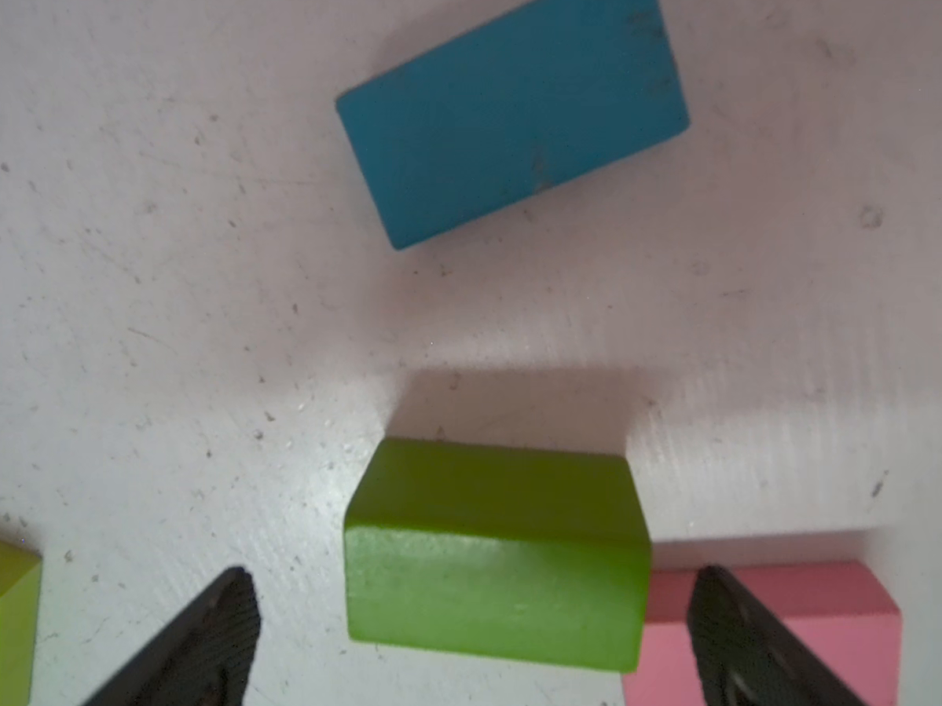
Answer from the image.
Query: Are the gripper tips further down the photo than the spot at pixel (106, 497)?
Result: Yes.
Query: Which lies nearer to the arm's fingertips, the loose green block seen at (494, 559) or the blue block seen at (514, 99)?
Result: Should be the loose green block.
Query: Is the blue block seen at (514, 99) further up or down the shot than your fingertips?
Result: The blue block seen at (514, 99) is further up in the shot.
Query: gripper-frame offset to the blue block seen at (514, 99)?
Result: The gripper should go 0.5 cm to the right, 7.5 cm up and 3.9 cm forward.
